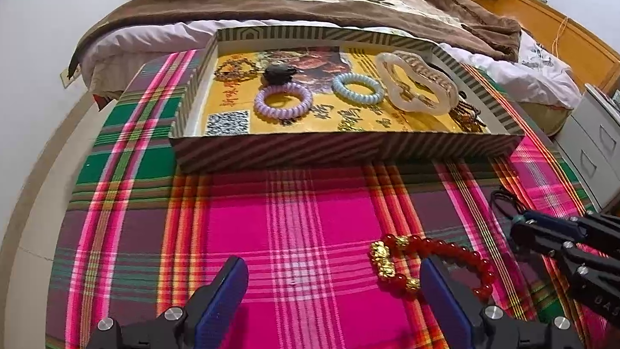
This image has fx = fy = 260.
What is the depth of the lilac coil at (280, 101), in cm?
23.0
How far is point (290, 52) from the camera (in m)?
0.310
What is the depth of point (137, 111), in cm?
20.6
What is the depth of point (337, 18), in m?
0.599
